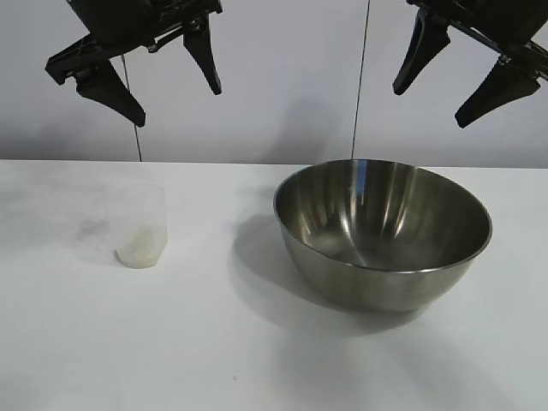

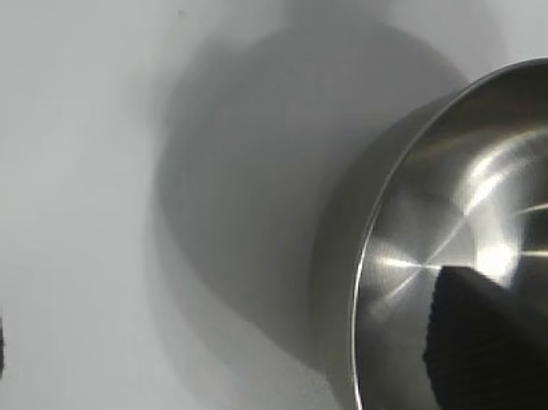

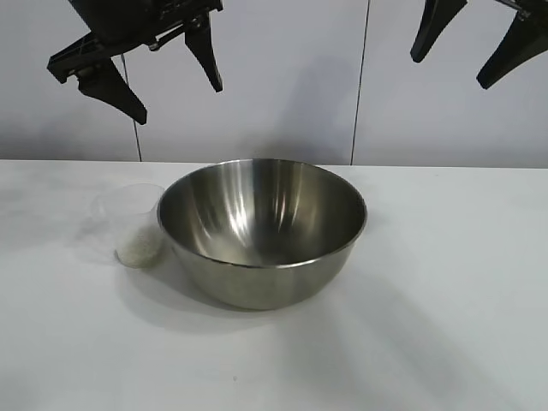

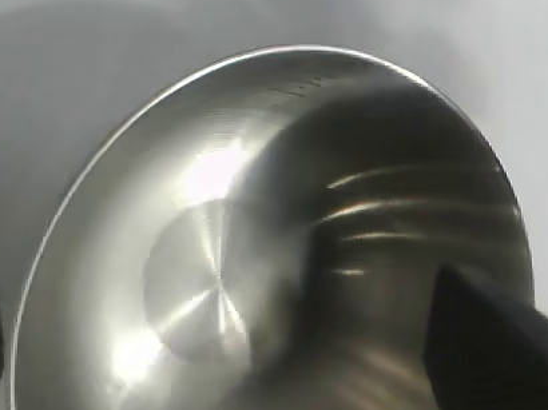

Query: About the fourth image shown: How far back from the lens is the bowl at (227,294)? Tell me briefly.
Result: About 13.2 inches from the camera.
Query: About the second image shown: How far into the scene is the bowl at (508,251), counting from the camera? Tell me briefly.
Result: It's roughly 15.4 inches from the lens.
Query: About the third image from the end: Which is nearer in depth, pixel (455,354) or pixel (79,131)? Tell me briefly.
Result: Pixel (455,354), by the look of it.
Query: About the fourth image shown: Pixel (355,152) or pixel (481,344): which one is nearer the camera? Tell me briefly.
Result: Pixel (481,344), by the look of it.
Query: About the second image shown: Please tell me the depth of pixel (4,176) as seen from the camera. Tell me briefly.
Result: Estimated at 11.5 inches.
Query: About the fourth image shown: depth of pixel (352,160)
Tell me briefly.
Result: Pixel (352,160) sits about 12.1 inches away.
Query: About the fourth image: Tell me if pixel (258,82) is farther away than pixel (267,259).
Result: no
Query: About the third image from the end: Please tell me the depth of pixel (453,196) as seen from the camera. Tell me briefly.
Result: Maybe 14.9 inches.
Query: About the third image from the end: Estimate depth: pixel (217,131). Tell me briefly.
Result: 13.1 inches, roughly.
